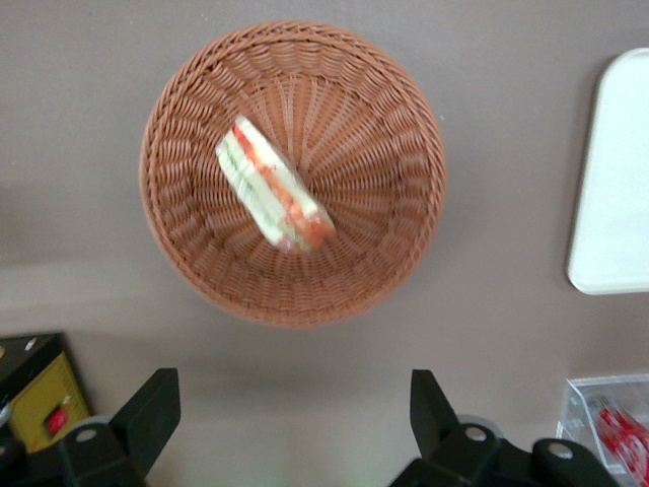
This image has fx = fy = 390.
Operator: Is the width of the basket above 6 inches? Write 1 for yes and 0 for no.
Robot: 1
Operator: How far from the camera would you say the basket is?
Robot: The camera is 15.5 inches from the basket.
